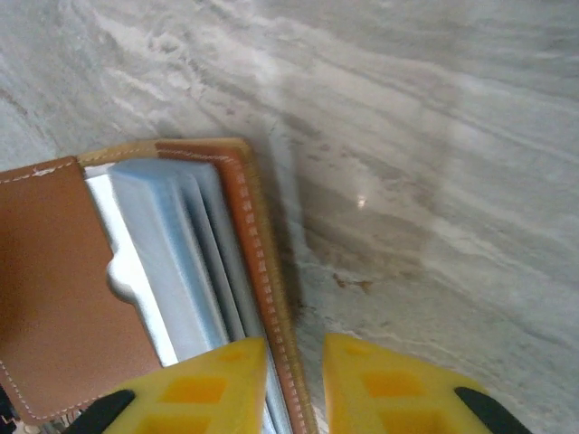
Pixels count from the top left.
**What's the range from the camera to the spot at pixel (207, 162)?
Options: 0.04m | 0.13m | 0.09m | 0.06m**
0.09m

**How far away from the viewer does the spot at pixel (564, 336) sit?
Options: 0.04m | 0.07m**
0.07m

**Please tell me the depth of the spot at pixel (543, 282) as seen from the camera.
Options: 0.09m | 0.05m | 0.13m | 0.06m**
0.06m

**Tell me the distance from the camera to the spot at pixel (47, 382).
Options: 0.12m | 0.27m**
0.12m

